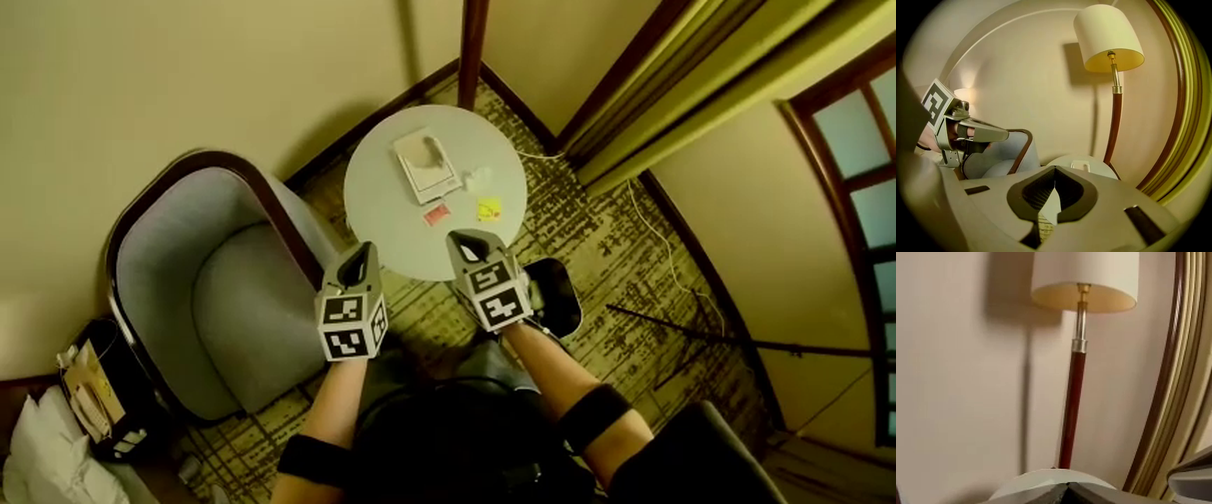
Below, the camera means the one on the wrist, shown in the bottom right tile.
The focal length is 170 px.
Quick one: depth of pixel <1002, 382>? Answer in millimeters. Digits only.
754
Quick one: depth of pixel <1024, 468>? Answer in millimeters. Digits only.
983
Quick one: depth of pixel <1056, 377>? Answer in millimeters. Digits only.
1047
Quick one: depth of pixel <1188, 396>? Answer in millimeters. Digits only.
689
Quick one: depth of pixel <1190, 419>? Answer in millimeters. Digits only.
649
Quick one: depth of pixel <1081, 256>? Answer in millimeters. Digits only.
447
